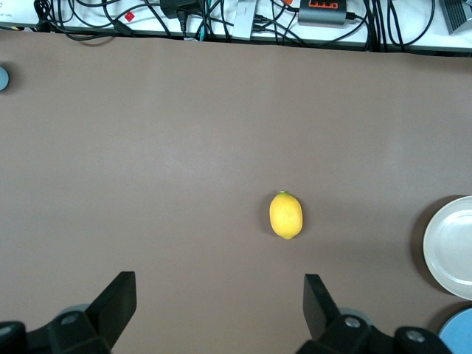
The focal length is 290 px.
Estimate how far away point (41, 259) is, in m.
0.640
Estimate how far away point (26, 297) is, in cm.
64.1
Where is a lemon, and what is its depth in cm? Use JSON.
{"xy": [285, 215], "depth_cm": 53.2}
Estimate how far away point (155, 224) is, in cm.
61.6
